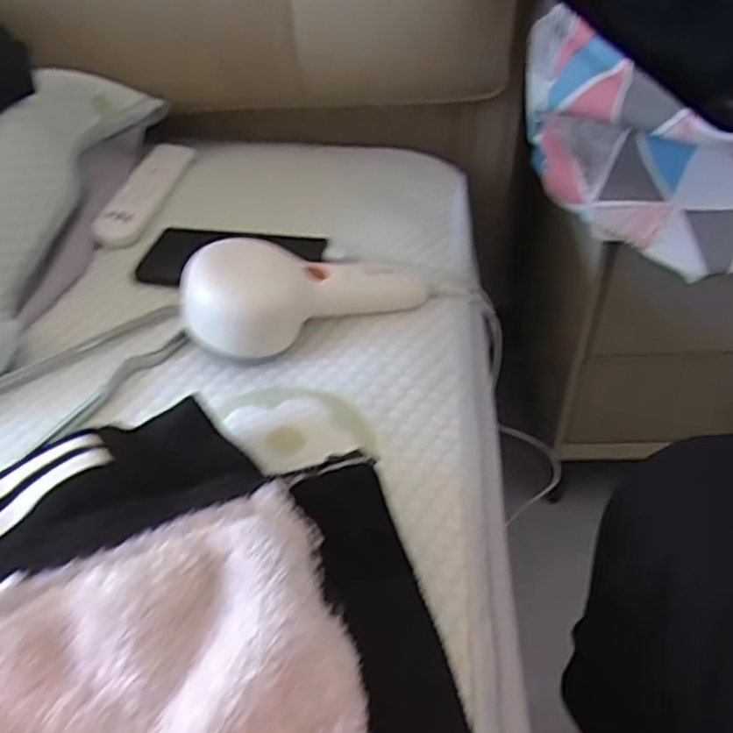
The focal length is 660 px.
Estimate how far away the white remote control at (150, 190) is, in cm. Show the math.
Edges: (178, 145), (104, 248)
Physical size across the line of sight ≈ 11.8 cm
Size in pixels = √((178 − 104)² + (248 − 145)²) = 127 px
Depth = focal length × physical size ÷ size in pixels = 660 × 11.8 ÷ 127 = 61.3 cm
